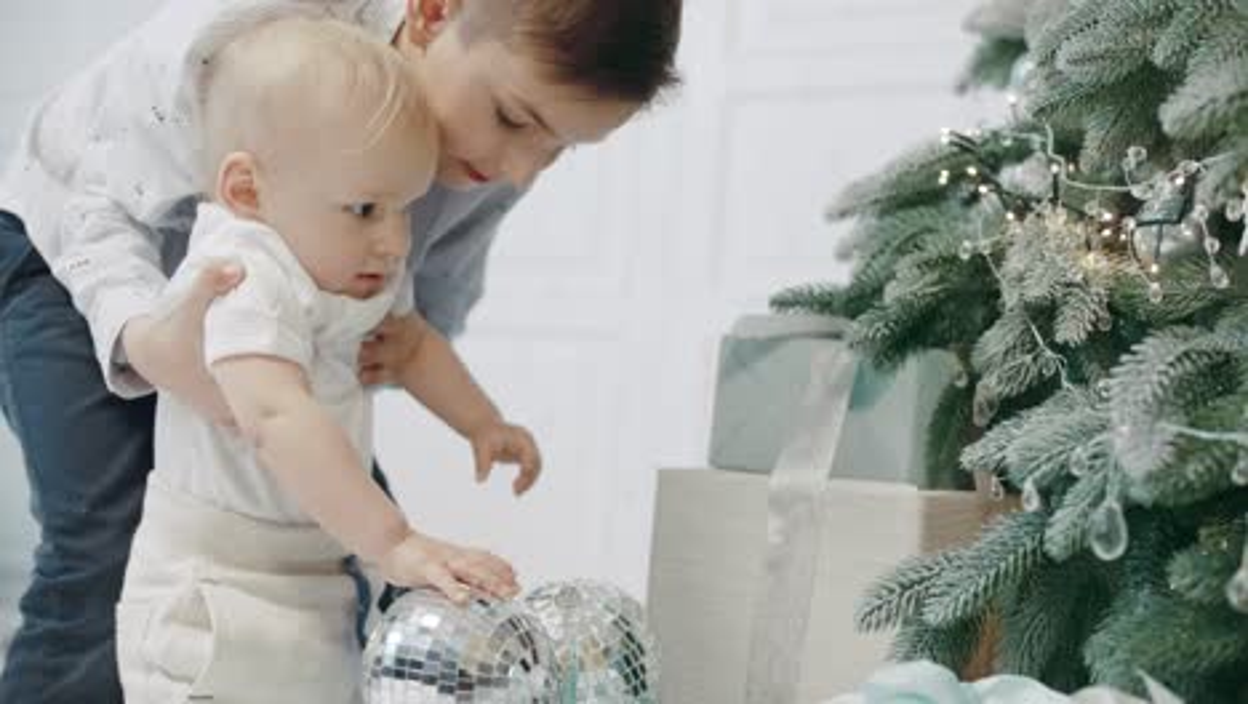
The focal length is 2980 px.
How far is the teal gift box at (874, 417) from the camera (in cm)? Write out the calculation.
Opposite edges: (716, 374), (953, 374)
Actual size ≈ 17.6 cm
Apparent size = 953 − 716 = 237 px
Distance from the camera = focal length × actual size / apparent size = 2980 × 17.6 / 237 = 221.3 cm
